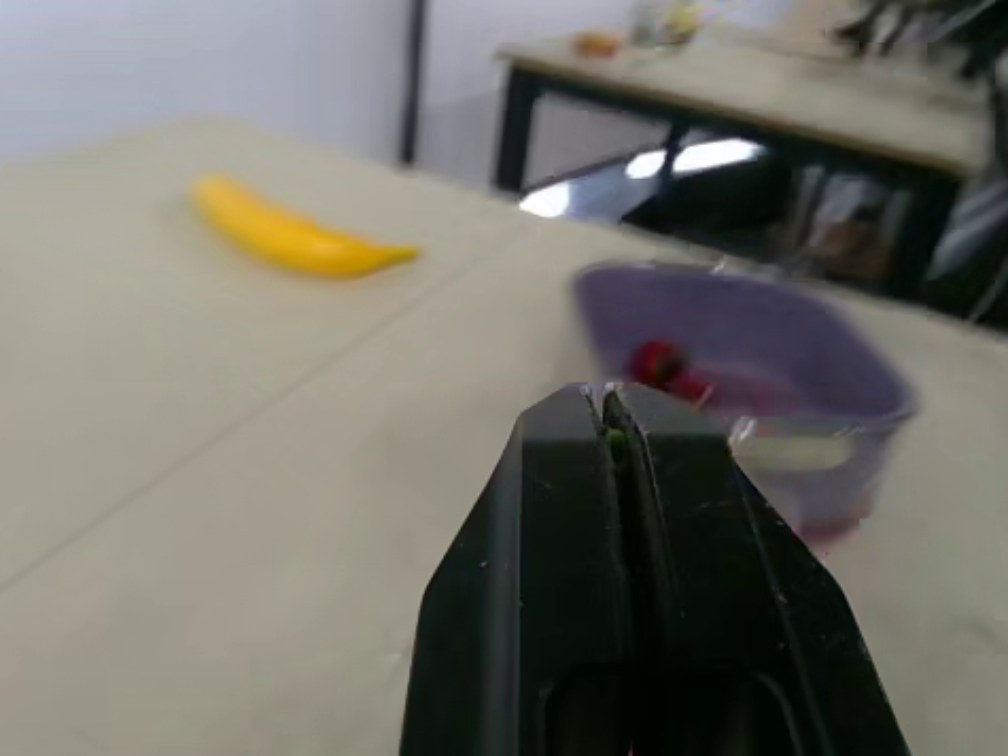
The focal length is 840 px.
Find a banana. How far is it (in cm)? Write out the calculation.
Position in the image: (272, 232)
Edges: (288, 266), (307, 216)
Size in the image = √((307 − 288)² + (266 − 216)²) = 53 px
Physical size ≈ 3.7 cm
Depth = focal length × physical size / size in the image = 840 × 3.7 / 53 = 58.6 cm
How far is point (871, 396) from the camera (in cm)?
39.7
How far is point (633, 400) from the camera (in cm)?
8.4
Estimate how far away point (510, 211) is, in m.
0.73
